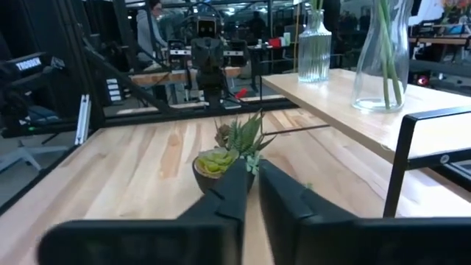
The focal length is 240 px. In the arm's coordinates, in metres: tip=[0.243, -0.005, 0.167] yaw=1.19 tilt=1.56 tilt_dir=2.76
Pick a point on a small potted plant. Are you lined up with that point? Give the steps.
Small potted plant: pixel (239, 139)
Where the gripper would land if lowered straight down: below the image
Gap right in the image: about -0.013 m
Gap up in the image: about 0.246 m
Image right, in the arm's axes = (cos(yaw), sin(yaw)) = (cos(1.19), sin(1.19)) = (0.372, 0.928)
Image up, in the arm's axes = (-sin(yaw), cos(yaw)) = (-0.928, 0.372)
Move = gap right * image right + gap up * image up = -0.013 * (0.372, 0.928) + 0.246 * (-0.928, 0.372) = (-0.233, 0.079) m
New position = tip + move = (0.243, -0.005) + (-0.233, 0.079) = (0.010, 0.074) m
Length of the move = sqrt((-0.233)^2 + 0.079^2) = 0.246 m
Lined up (within 0.02 m)? 0.246 >= 0.02, so no
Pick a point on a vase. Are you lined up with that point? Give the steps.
Vase: pixel (380, 85)
Where the gripper would land if lowered straight down: below the image
Gap right in the image: about 0.158 m
Gap up in the image: about 0.182 m
Image right, in the arm's axes = (cos(yaw), sin(yaw)) = (cos(1.19), sin(1.19)) = (0.372, 0.928)
Image up, in the arm's axes = (-sin(yaw), cos(yaw)) = (-0.928, 0.372)
Move = gap right * image right + gap up * image up = 0.158 * (0.372, 0.928) + 0.182 * (-0.928, 0.372) = (-0.110, 0.214) m
New position = tip + move = (0.243, -0.005) + (-0.110, 0.214) = (0.133, 0.209) m
Length of the move = sqrt((-0.110)^2 + 0.214^2) = 0.241 m
Lined up (within 0.02 m)? 0.241 >= 0.02, so no
